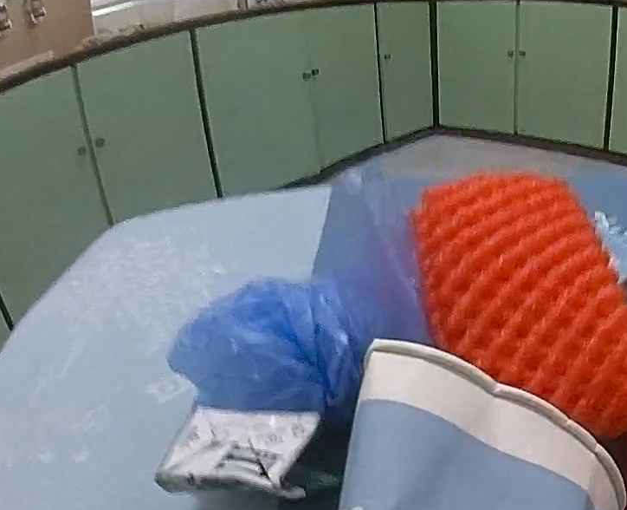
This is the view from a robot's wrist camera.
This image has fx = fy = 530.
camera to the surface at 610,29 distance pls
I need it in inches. It's 73.6in away.
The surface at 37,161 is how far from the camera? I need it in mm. About 1458mm from the camera.
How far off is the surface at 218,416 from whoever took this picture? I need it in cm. Estimated at 18.3cm.
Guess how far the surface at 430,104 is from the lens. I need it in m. The surface at 430,104 sits about 2.671m away.
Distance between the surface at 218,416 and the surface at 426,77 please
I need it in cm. 265.5cm or so.
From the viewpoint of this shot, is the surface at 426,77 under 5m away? yes
